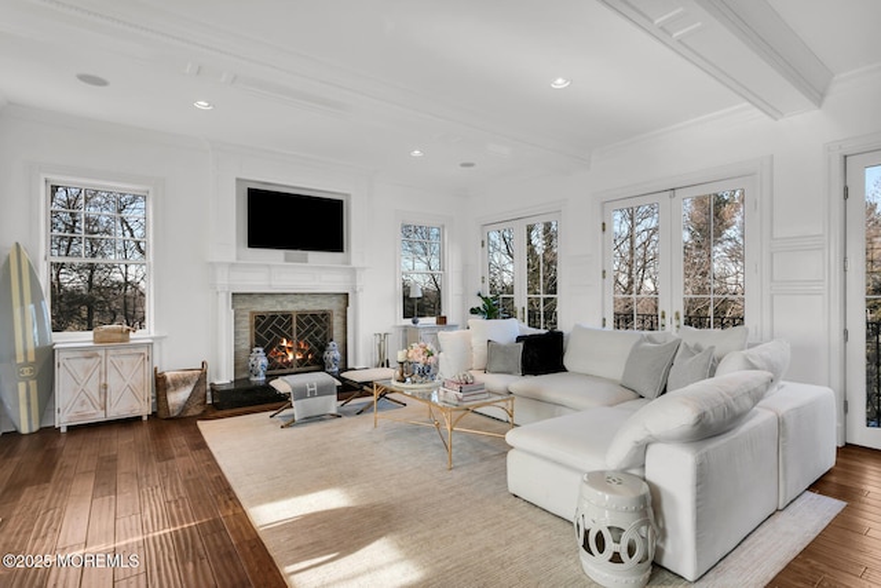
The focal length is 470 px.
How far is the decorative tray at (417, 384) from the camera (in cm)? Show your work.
Edges: (389, 383), (440, 385)
Physical size ~ 41.0 cm
Size in pixels = sqrt((440 - 389)**2 + (385 - 383)**2) = 51 px
Distance from the camera = focal length * physical size / size in pixels = 470 * 41.0 / 51 = 377.8 cm
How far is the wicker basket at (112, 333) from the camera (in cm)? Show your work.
Edges: (92, 334), (131, 333)
Physical size ~ 36.0 cm
Size in pixels = sqrt((131 - 92)**2 + (334 - 333)**2) = 39 px
Distance from the camera = focal length * physical size / size in pixels = 470 * 36.0 / 39 = 433.8 cm
